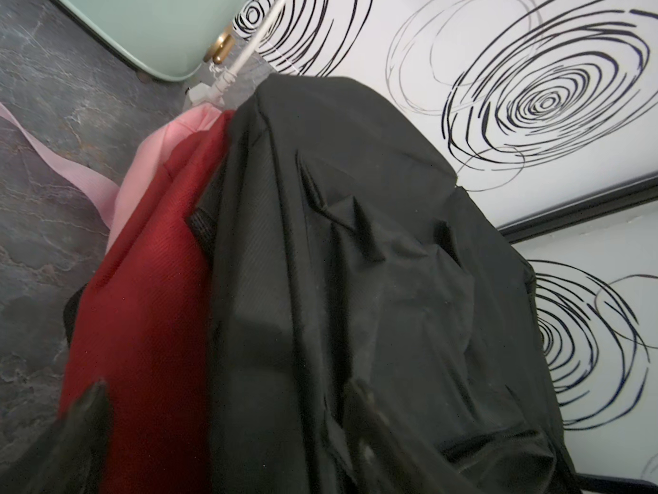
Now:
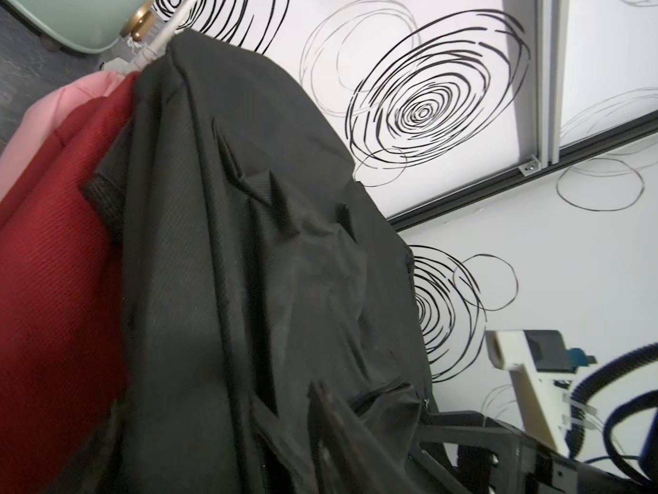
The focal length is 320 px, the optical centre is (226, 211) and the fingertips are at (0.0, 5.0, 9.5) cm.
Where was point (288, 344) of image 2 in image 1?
[373, 372]
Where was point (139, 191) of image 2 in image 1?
[228, 225]
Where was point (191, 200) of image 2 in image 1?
[270, 234]
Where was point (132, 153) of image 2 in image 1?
[224, 191]
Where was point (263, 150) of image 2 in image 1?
[348, 174]
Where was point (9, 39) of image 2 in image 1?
[113, 77]
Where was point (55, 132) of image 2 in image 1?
[164, 165]
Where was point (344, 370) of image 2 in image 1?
[446, 405]
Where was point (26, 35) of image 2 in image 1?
[126, 72]
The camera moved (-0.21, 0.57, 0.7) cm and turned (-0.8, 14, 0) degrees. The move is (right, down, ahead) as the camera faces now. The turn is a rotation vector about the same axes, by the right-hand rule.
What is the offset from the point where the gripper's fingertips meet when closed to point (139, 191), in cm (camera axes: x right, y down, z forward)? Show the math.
In image 1: (228, 225)
Lens distortion: small, but non-square pixels can throw off triangulation
Estimated depth ≈ 11.3 cm
Right of the camera = (x - centre x) × depth / focal length = (139 - 226) × 11.3 / 320 = -3.1 cm
Down from the camera = (y - centre y) × depth / focal length = (191 - 211) × 11.3 / 320 = -0.7 cm
Offset = (right, down, depth) - fingertips = (-3.1, -0.7, 11.3) - (0.0, 5.0, 9.5) = (-3.1, -5.7, 1.8) cm
Is that point where the fingertips would close? no
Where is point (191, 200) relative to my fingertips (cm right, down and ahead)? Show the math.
In image 1: (270, 234)
Lens distortion: small, but non-square pixels can throw off triangulation
Estimated depth ≈ 10.8 cm
Right of the camera = (x - centre x) × depth / focal length = (191 - 226) × 10.8 / 320 = -1.2 cm
Down from the camera = (y - centre y) × depth / focal length = (200 - 211) × 10.8 / 320 = -0.4 cm
Offset = (right, down, depth) - fingertips = (-1.2, -0.4, 10.8) - (0.0, 5.0, 9.5) = (-1.2, -5.4, 1.3) cm
Is that point where the fingertips would close? no
